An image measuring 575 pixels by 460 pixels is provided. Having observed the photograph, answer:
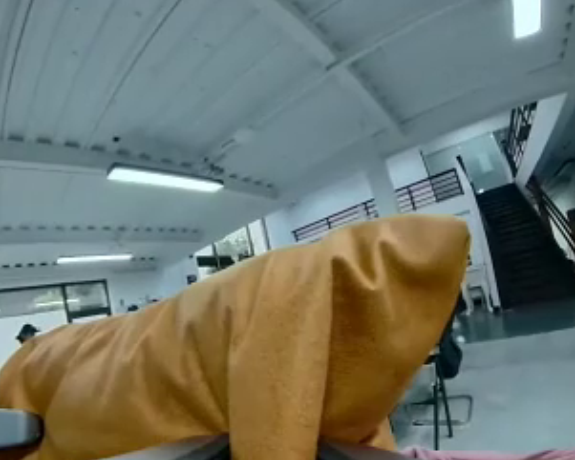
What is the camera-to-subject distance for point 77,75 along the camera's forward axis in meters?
1.594

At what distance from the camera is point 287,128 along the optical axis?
2992mm

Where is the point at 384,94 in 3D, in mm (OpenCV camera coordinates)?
(941, -1340, 2745)

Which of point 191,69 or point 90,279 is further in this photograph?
point 90,279

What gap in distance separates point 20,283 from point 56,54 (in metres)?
4.383

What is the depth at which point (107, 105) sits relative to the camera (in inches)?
77.06

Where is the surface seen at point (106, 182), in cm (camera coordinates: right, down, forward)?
(-194.8, -58.6, 286.4)

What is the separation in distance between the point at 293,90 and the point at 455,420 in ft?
9.676

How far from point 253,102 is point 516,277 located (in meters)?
5.025

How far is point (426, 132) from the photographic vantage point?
315.0 centimetres

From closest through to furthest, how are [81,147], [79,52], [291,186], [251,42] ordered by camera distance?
[79,52] < [251,42] < [81,147] < [291,186]

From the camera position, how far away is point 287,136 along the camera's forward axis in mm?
3134

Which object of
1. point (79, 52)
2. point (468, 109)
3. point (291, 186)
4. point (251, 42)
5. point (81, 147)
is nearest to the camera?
point (79, 52)

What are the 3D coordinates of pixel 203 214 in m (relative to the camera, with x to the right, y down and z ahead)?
(-1.325, -0.265, 4.529)

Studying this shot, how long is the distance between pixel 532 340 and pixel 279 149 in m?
3.392

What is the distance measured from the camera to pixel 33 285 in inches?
154.28

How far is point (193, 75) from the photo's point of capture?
200.5 centimetres

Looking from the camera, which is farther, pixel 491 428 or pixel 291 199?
pixel 291 199

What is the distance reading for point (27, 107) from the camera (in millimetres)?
1606

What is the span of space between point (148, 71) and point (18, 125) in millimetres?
1078

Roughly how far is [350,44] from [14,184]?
3.230m

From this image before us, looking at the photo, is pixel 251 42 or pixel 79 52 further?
pixel 251 42

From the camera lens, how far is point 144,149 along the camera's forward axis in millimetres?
2611
